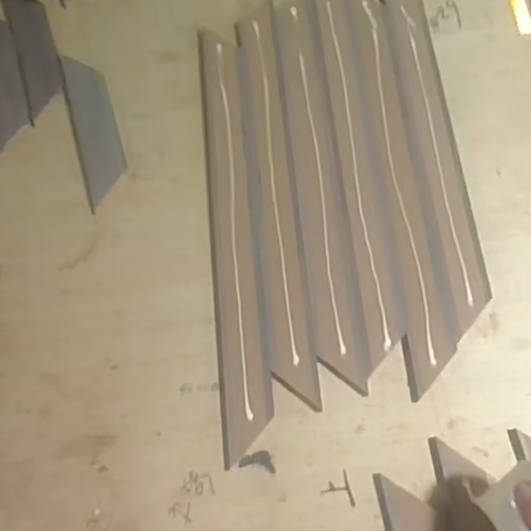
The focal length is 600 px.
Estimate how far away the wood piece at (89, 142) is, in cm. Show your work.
Edge pixels: (60, 54), (96, 209)
Actual size ≈ 18.1 cm
Size in pixels = sqrt((96 - 60)^2 + (209 - 54)^2) = 159 px
Distance = focal length * actual size / size in pixels = 600 * 18.1 / 159 = 68.3 cm
